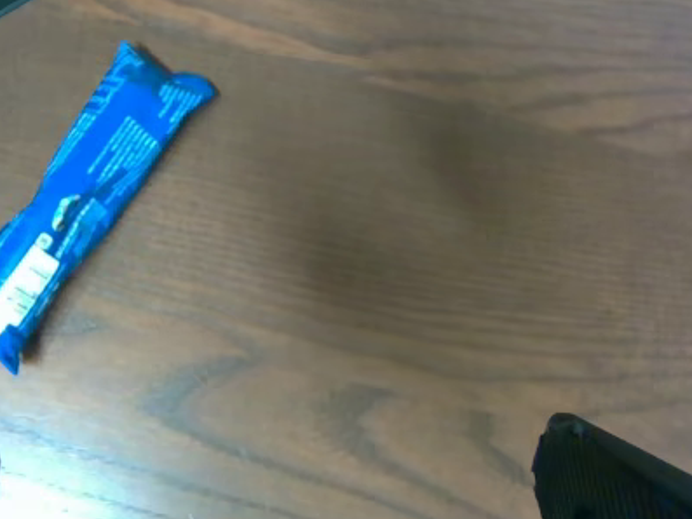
What is the distance between the camera and the surface at (x=30, y=86)? -> It's 30.3 centimetres away.
What is the distance between the camera and the surface at (x=262, y=150)? -> It's 32.8 centimetres away.
What is the distance between the camera and the surface at (x=377, y=13)? -> It's 36.7 centimetres away.
What is the distance between the camera and the surface at (x=537, y=338)? -> It's 34.3 centimetres away.
What is the distance between the camera and the surface at (x=495, y=115)? -> It's 37.0 centimetres away.
What is the distance between the camera and the surface at (x=190, y=352)? -> It's 29.4 centimetres away.
Between the surface at (x=30, y=86) and the surface at (x=537, y=338), what's the distance? -> Looks like 32.7 centimetres.
